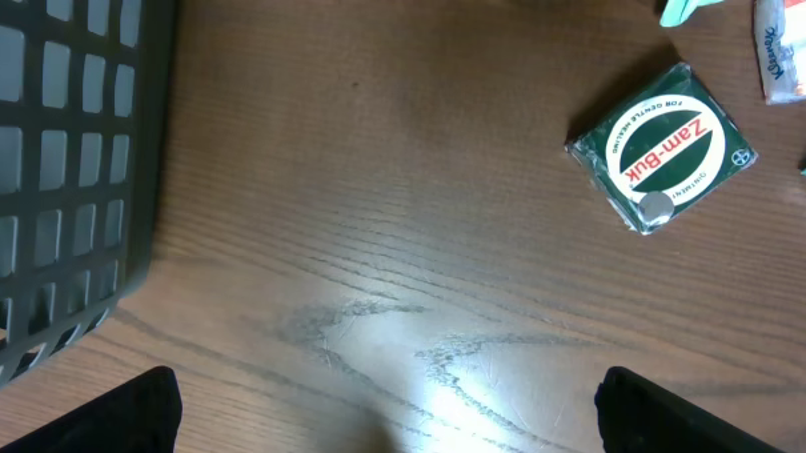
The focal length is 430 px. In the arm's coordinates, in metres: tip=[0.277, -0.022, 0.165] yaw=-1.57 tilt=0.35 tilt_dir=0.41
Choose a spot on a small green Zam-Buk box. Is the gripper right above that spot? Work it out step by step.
Small green Zam-Buk box: pixel (666, 147)
Spot straight below the gripper: (423, 255)
Offset right in the picture: about 0.121 m
Offset up in the picture: about 0.065 m
Picture right, in the arm's axes = (cos(yaw), sin(yaw)) = (cos(-1.57), sin(-1.57)) = (0.001, -1.000)
Picture up, in the arm's axes = (-sin(yaw), cos(yaw)) = (1.000, 0.001)
Move = offset right * picture right + offset up * picture up = 0.121 * (0.001, -1.000) + 0.065 * (1.000, 0.001) = (0.065, -0.121) m
Goal = tip + move = (0.277, -0.022) + (0.065, -0.121) = (0.342, -0.143) m
Distance to move = sqrt(0.065^2 + (-0.121)^2) = 0.137 m
Lined up (within 0.02 m)? 0.137 >= 0.02, so no
